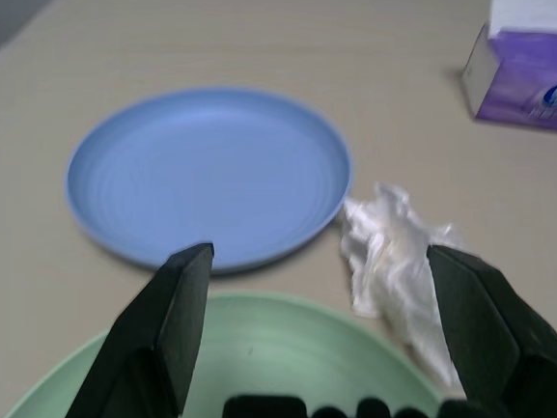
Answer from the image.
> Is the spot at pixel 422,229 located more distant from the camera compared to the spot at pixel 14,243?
no
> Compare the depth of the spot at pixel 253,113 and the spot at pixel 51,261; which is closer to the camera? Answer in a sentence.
That would be the spot at pixel 51,261.
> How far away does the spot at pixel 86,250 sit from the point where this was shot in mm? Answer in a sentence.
The camera is 231 millimeters from the spot at pixel 86,250.
